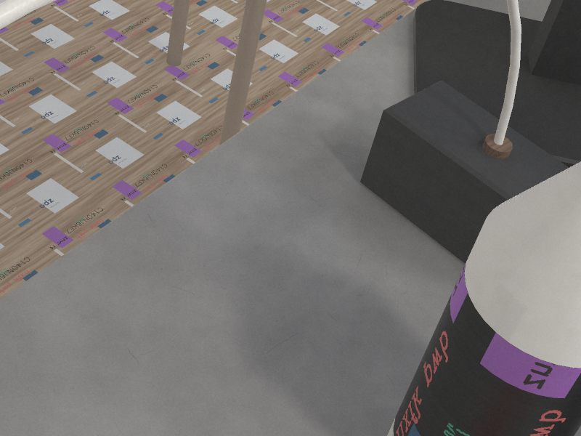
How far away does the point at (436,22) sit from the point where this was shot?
72.0 centimeters.

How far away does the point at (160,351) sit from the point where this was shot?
46.9 centimeters.

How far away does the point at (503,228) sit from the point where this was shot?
35.4 centimeters.

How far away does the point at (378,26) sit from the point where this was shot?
210.7 centimeters.

